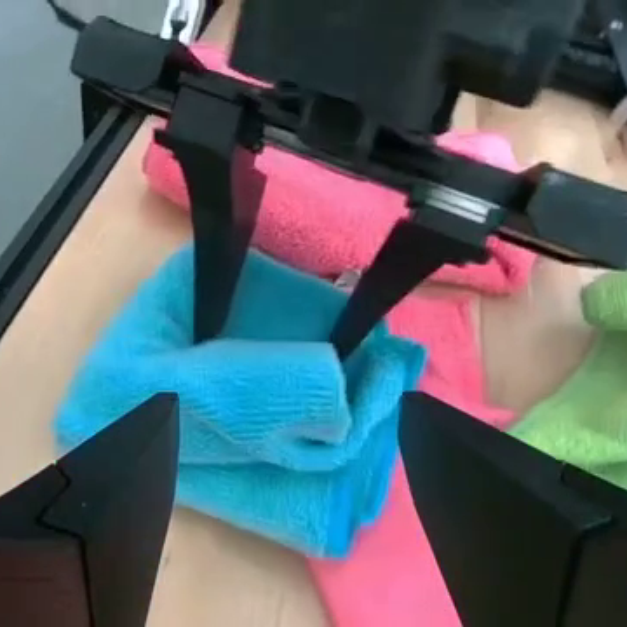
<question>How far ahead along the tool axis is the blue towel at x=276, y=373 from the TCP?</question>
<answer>About 2.1 inches</answer>
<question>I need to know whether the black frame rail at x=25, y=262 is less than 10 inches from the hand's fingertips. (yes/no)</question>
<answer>Yes</answer>
